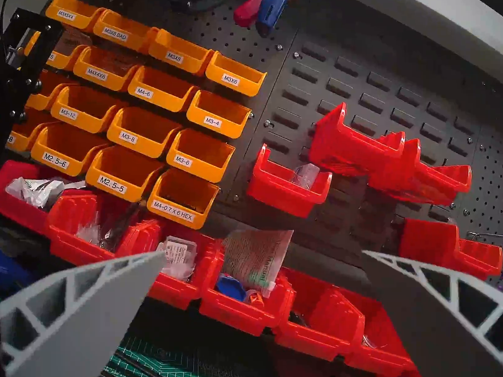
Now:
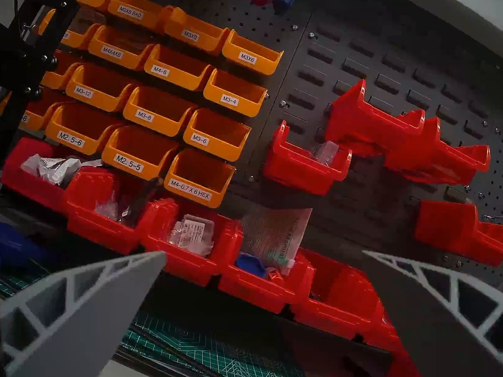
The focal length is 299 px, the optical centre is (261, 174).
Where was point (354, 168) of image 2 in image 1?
[338, 188]
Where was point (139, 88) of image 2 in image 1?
[123, 109]
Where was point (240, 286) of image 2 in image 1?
[219, 309]
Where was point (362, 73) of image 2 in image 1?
[346, 93]
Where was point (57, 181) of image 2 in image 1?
[40, 205]
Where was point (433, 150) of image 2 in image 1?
[413, 171]
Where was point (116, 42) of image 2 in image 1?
[101, 63]
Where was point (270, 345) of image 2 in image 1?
[254, 364]
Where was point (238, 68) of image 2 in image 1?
[222, 89]
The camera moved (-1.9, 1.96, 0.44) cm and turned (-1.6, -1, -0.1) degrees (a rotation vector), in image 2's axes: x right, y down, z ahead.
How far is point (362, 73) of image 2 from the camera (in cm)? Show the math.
Match in image 1: (346, 93)
Lens distortion: small
Corrected for the turn = (346, 93) rotated by (1.6, 1, 0.1) degrees = (353, 84)
Parallax in y = 84 - 73 = 11 px
Pixels from centre = 84 - 174 = -90 px
Depth = (focal length * move down - pixels from centre * move ahead) / parallax = (299 * 1.96 - (-90) * 0.44) / 11 = (586.04 - (-39.6)) / 11 = 625.64 / 11 = 56.9 cm
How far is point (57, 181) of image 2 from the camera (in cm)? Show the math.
Match in image 1: (40, 205)
Lens distortion: too large to triangulate
Depth by eye ≈ 36.9 cm
